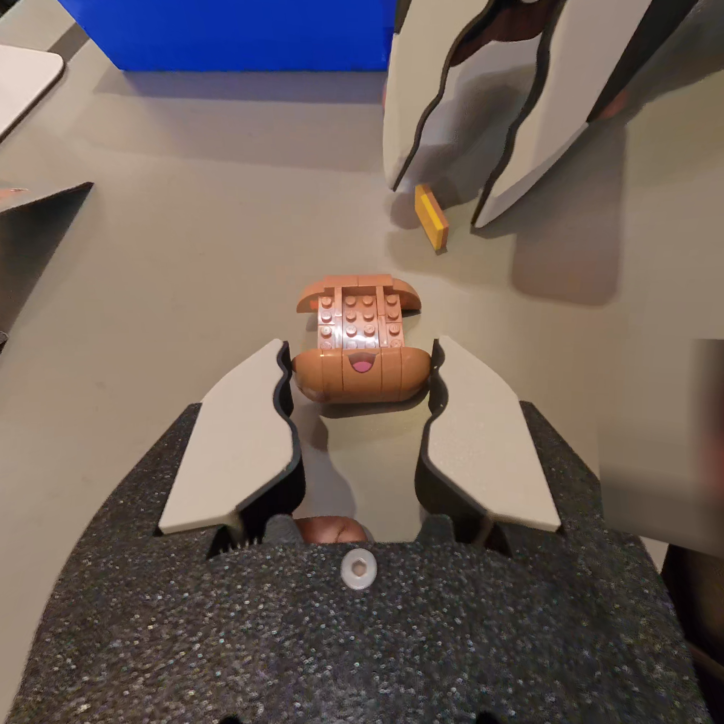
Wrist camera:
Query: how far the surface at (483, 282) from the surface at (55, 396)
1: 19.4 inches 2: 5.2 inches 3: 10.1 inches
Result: 3
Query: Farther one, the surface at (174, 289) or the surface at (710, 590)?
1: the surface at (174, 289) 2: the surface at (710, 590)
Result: 1
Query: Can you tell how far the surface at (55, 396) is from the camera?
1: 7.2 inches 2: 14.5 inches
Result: 1
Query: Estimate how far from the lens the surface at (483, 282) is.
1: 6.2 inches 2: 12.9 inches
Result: 1
